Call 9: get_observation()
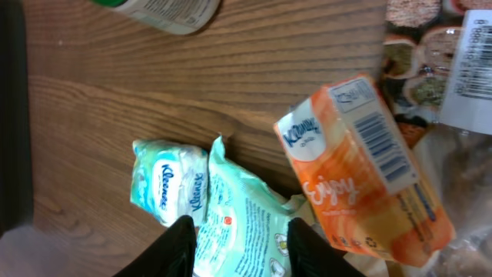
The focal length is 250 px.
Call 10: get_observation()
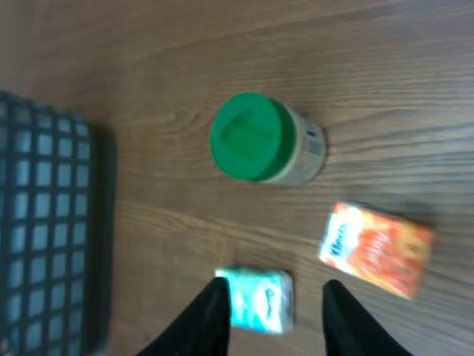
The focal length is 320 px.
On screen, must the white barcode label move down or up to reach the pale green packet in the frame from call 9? down
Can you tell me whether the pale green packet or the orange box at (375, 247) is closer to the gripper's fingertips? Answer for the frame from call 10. orange box
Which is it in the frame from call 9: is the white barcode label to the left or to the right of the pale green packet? right
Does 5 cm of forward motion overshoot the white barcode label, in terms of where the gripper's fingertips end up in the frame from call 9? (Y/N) Y.
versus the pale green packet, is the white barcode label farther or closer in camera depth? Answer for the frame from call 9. closer
